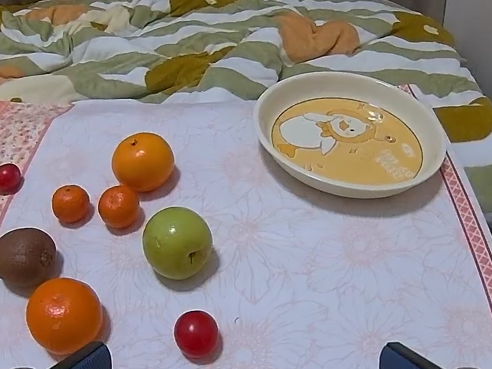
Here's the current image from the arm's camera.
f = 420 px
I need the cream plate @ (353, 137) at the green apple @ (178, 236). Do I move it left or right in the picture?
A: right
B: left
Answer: B: left
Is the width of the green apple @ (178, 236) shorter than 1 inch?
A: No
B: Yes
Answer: A: No
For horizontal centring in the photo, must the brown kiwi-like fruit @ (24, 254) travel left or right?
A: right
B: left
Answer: A: right
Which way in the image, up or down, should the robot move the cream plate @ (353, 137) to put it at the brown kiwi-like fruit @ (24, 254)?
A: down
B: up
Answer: A: down
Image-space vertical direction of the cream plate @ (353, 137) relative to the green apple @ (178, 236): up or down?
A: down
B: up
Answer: B: up
